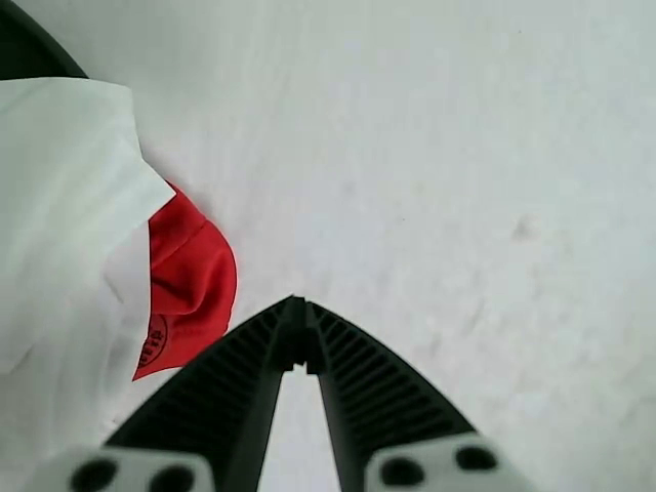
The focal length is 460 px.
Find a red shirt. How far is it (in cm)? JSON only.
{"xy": [190, 287], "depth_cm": 19.4}
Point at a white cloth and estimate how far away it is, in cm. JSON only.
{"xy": [60, 204], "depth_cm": 16.3}
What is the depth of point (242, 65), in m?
0.190
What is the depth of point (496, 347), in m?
0.228
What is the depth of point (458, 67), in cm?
19.4
